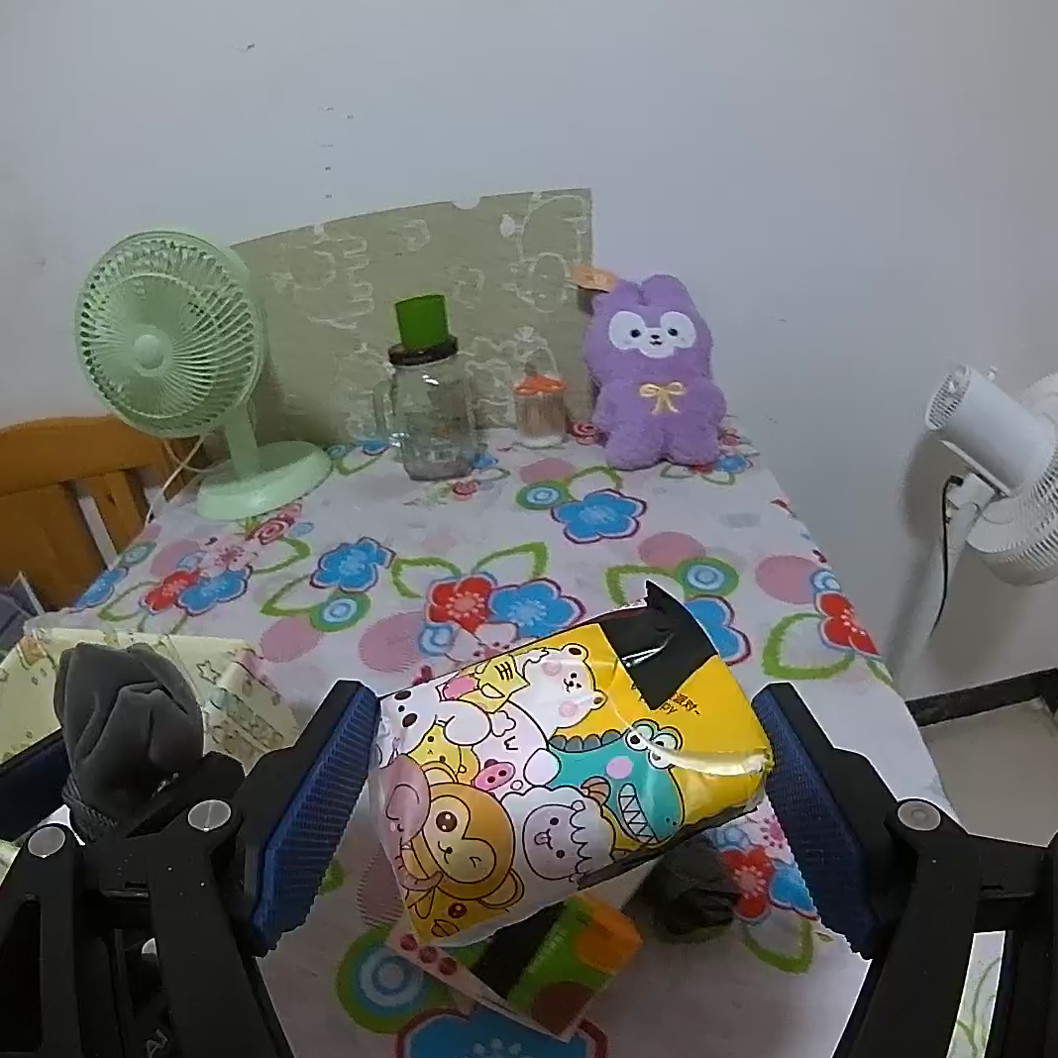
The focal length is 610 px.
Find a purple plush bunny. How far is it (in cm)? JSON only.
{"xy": [654, 370], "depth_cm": 59.6}
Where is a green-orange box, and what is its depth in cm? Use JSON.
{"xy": [580, 944], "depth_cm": 18.8}
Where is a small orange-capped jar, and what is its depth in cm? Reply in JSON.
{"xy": [540, 409], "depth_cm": 65.9}
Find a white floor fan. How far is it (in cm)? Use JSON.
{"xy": [1035, 469], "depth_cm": 55.7}
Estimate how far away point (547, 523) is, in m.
0.540
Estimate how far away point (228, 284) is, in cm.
46.1
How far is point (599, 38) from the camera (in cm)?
51.2
